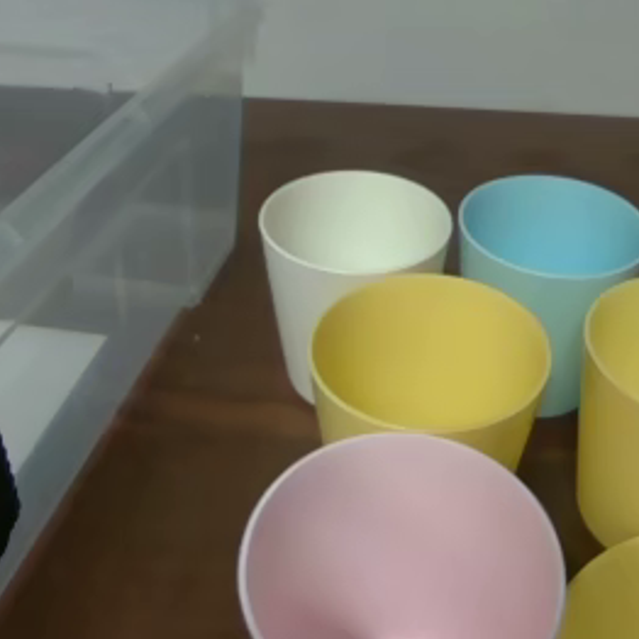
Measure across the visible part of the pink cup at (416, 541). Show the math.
Actual size ≈ 7.4 cm
Edge pixels: (245, 541), (557, 541)
Apparent size = 557 - 245 = 312 px
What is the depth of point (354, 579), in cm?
23.0
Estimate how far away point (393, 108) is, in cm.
61.2
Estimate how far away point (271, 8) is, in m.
0.58
